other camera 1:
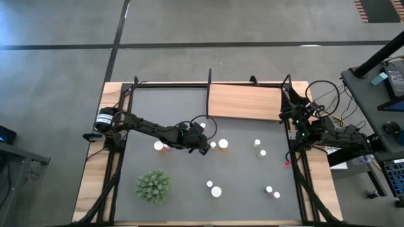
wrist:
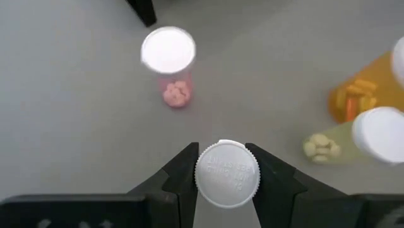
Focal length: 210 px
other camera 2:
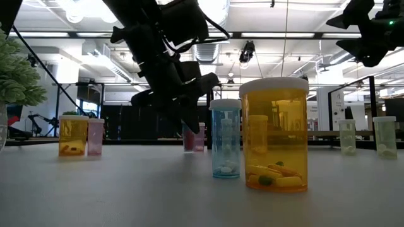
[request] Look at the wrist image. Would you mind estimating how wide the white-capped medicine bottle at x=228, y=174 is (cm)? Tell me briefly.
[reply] Around 2.5 cm, I'd say.
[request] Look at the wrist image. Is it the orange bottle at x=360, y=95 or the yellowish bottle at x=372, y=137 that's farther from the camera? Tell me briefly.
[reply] It's the orange bottle.
